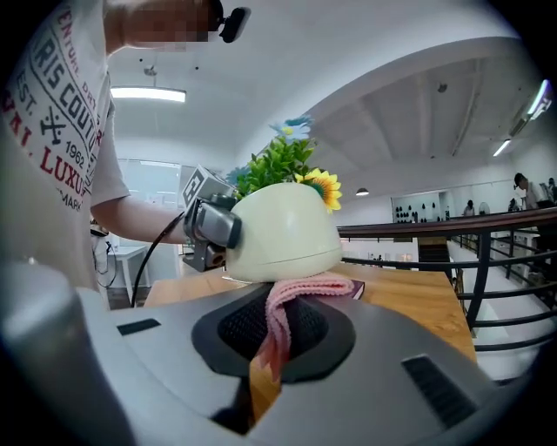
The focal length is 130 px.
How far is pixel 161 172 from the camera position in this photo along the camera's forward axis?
1.98m

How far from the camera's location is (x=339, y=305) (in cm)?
6.6

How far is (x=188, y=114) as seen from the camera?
2.03m

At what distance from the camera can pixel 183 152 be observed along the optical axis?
2.19 m

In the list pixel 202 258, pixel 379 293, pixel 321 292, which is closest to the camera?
pixel 321 292

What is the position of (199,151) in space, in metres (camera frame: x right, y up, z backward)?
(-1.698, 1.458, -2.396)

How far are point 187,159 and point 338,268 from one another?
10.155 ft

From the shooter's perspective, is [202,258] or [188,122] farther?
[188,122]

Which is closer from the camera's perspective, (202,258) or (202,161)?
(202,258)

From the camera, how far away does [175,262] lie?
2066 mm

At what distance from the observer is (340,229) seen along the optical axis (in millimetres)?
921

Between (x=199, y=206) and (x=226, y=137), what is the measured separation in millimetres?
3421

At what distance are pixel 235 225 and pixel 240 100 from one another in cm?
315.7

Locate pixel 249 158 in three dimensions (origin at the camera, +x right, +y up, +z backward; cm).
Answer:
(-51.4, 106.0, -214.1)

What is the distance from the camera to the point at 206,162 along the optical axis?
2498mm

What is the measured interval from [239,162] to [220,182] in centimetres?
268.8

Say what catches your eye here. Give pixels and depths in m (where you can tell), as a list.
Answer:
- pink cloth (276, 327): 0.081 m
- cream pot (280, 231)

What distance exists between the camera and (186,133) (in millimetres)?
2191
